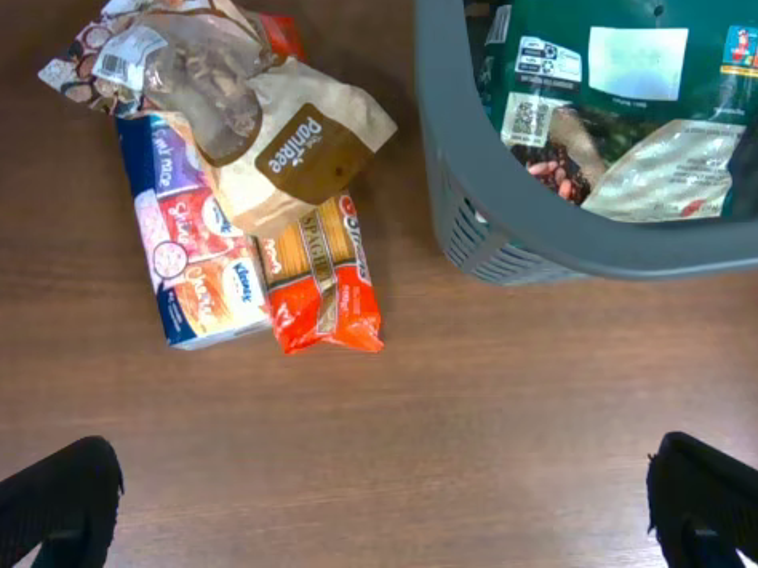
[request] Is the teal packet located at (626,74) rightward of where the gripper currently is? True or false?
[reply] True
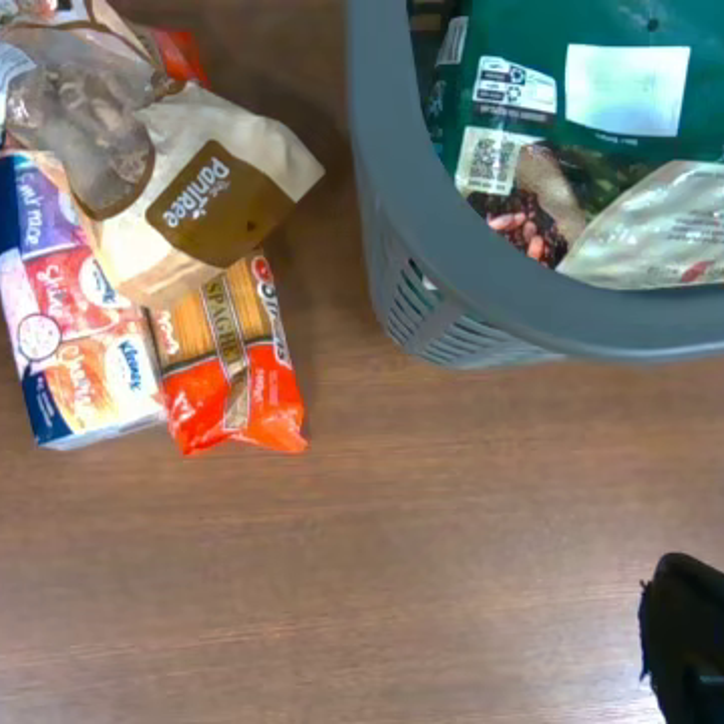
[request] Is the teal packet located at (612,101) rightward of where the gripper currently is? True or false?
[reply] True
